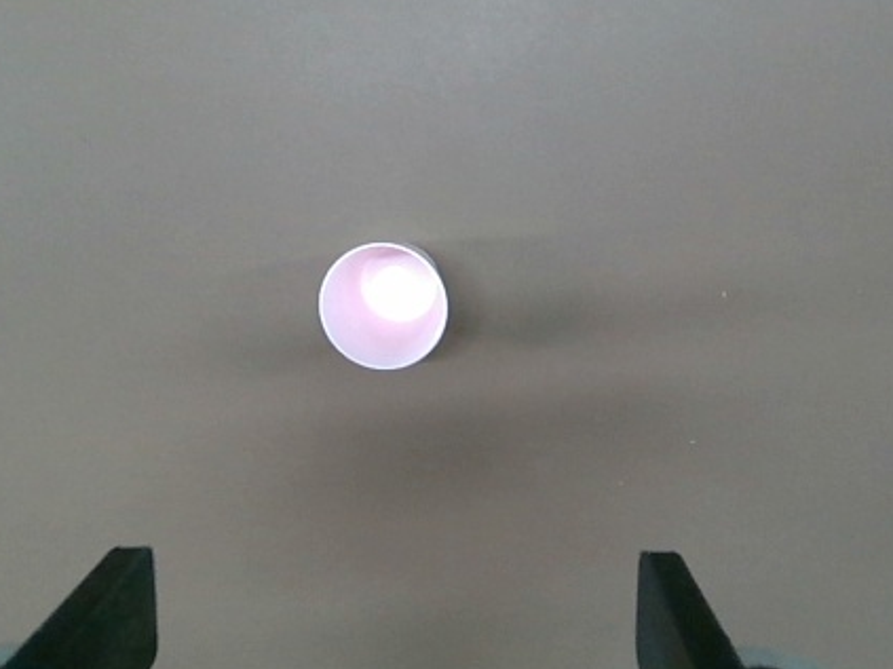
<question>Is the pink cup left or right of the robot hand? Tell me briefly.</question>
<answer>Left!</answer>
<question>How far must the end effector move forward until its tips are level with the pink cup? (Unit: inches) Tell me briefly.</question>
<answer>15.8in from the fingertips.</answer>
